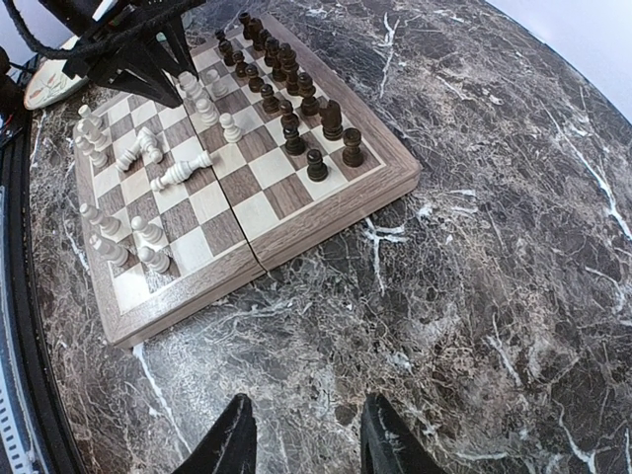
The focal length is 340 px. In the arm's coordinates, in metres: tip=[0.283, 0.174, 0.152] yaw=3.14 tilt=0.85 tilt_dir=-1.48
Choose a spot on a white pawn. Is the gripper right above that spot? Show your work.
White pawn: pixel (233, 133)
Going straight down, the gripper lands at: (329, 388)
Gap right in the picture ~ -0.075 m
Gap up in the picture ~ 0.202 m
Picture right, in the arm's axes = (cos(yaw), sin(yaw)) = (cos(3.14), sin(3.14)) = (-1.000, 0.002)
Picture up, in the arm's axes = (-sin(yaw), cos(yaw)) = (-0.002, -1.000)
Move = gap right * picture right + gap up * picture up = -0.075 * (-1.000, 0.002) + 0.202 * (-0.002, -1.000) = (0.075, -0.202) m
Goal = tip + move = (0.283, 0.174) + (0.075, -0.202) = (0.358, -0.028) m
Length of the move = sqrt(0.075**2 + (-0.202)**2) = 0.215 m
Lined up (within 0.02 m)? 0.215 >= 0.02, so no
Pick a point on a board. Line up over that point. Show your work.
Board: pixel (249, 212)
Going straight down, the gripper lands at: (329, 388)
Gap right in the picture ~ -0.057 m
Gap up in the picture ~ 0.129 m
Picture right, in the arm's axes = (cos(yaw), sin(yaw)) = (cos(3.14), sin(3.14)) = (-1.000, 0.002)
Picture up, in the arm's axes = (-sin(yaw), cos(yaw)) = (-0.002, -1.000)
Move = gap right * picture right + gap up * picture up = -0.057 * (-1.000, 0.002) + 0.129 * (-0.002, -1.000) = (0.057, -0.129) m
Goal = tip + move = (0.283, 0.174) + (0.057, -0.129) = (0.340, 0.045) m
Length of the move = sqrt(0.057**2 + (-0.129)**2) = 0.141 m
Lined up before moving (within 0.02 m)? 0.141 >= 0.02, so no
